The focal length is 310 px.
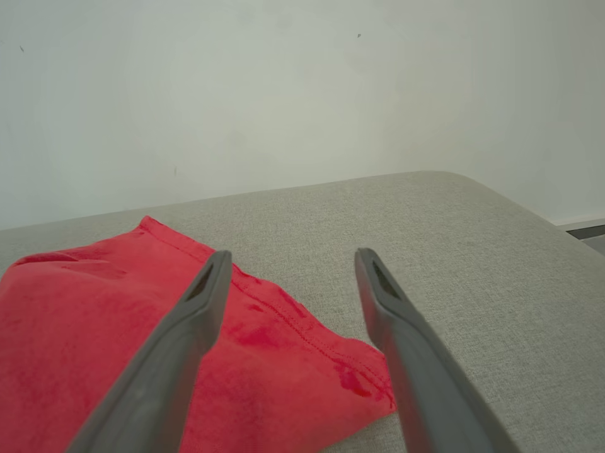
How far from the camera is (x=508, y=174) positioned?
2.289 ft

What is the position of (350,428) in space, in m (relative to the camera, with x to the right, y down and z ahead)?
(0.026, 0.108, 0.155)

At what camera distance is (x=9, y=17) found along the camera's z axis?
1.620ft

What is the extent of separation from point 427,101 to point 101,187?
2.185 feet

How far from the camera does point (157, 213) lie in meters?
0.420

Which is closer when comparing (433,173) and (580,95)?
(433,173)

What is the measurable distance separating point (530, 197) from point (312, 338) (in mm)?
768

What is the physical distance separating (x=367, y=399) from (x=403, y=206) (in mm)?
261

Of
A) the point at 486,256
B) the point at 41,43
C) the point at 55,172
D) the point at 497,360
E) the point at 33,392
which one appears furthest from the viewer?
the point at 55,172

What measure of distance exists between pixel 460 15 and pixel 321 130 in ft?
1.038

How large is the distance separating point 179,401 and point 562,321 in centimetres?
25.5

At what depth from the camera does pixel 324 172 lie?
65.1 cm

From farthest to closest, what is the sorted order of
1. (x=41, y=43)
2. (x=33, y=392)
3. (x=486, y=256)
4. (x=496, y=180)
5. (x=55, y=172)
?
(x=496, y=180) → (x=55, y=172) → (x=41, y=43) → (x=486, y=256) → (x=33, y=392)

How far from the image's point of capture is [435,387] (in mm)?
60

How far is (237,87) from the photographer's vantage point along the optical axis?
57.4cm

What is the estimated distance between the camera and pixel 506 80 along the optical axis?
0.614 metres

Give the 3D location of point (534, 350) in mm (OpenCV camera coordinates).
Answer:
(151, 80, 188)

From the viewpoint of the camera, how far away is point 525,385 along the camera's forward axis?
0.549 feet

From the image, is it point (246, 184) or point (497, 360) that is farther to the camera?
point (246, 184)

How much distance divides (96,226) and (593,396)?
1.653 feet

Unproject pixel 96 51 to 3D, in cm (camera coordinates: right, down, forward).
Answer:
(-34.4, -29.4, 52.8)

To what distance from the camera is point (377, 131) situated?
2.068 feet
